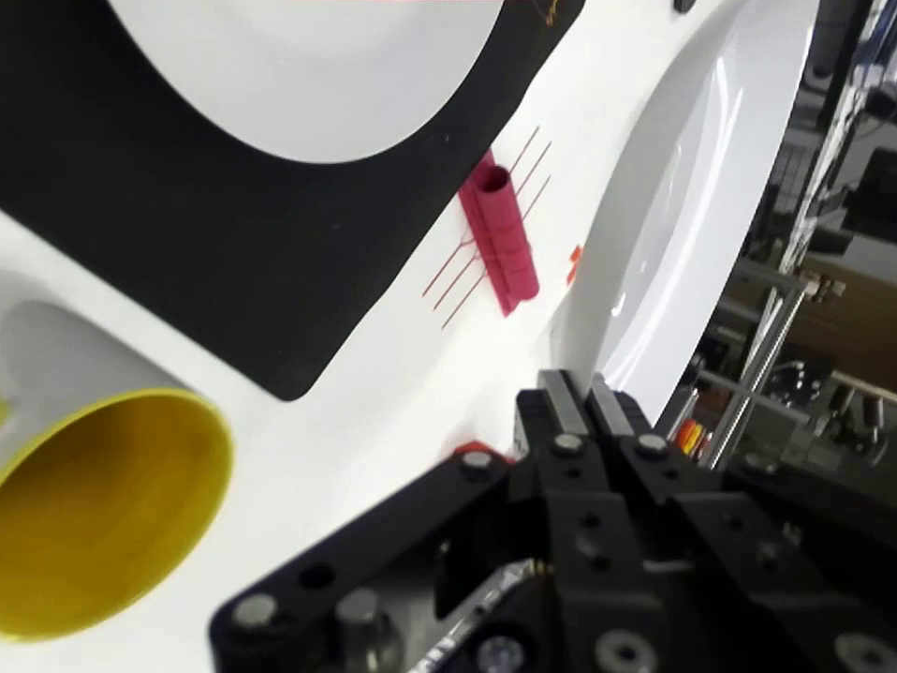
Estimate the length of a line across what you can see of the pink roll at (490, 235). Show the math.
Actual size ≈ 4.0 cm
Opposite edges: (472, 241), (523, 226)
Apparent size = √((523 − 472)² + (241 − 226)²) = 53 px
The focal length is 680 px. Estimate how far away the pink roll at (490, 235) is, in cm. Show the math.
Distance from the camera = focal length × actual size / apparent size = 680 × 4.0 / 53 = 51.3 cm
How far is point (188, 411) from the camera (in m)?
0.222
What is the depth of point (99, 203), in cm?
25.6
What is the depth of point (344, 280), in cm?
39.8
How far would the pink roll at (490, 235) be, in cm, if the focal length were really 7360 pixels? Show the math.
Distance from the camera = focal length × actual size / apparent size = 7360 × 4.0 / 53 = 555.5 cm
